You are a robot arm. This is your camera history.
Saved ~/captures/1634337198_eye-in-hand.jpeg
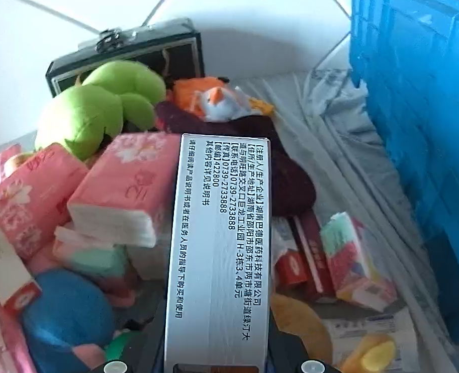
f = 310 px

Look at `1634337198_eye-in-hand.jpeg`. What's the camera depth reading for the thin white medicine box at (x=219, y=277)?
The thin white medicine box at (x=219, y=277) has a depth from the camera of 3.4 in.
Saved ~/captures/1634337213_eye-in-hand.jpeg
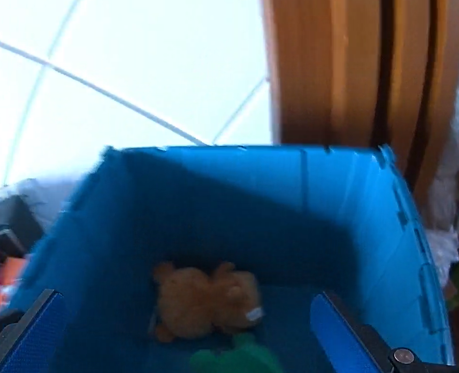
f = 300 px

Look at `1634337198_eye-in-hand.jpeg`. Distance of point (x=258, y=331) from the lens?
In camera coordinates, point (x=258, y=331) has a depth of 3.2 in.
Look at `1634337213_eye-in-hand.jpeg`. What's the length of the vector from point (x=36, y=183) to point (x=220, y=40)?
The direct distance between point (x=36, y=183) and point (x=220, y=40) works out to 22.5 in.
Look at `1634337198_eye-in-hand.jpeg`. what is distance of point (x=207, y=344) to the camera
As far as I can tell, point (x=207, y=344) is 3.1 in from the camera.
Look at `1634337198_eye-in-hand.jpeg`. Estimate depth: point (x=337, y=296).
The camera depth at point (x=337, y=296) is 9.1 in.
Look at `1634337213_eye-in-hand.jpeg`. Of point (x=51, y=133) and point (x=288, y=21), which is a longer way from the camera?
Of point (x=51, y=133) and point (x=288, y=21), the more distant from the viewpoint is point (x=51, y=133).
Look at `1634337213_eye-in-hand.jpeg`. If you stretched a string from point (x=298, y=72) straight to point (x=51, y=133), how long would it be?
The segment joining point (x=298, y=72) and point (x=51, y=133) has a length of 22.1 in.
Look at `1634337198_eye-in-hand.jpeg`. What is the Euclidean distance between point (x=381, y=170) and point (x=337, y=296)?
Measured in 3D, the distance from point (x=381, y=170) to point (x=337, y=296) is 8.6 in.
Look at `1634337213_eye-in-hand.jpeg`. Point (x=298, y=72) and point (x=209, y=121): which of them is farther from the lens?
Of the two, point (x=298, y=72) and point (x=209, y=121), the farther is point (x=209, y=121).
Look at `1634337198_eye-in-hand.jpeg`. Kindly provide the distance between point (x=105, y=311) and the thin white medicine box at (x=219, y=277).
The real-world distance between point (x=105, y=311) and the thin white medicine box at (x=219, y=277) is approximately 7.2 in.
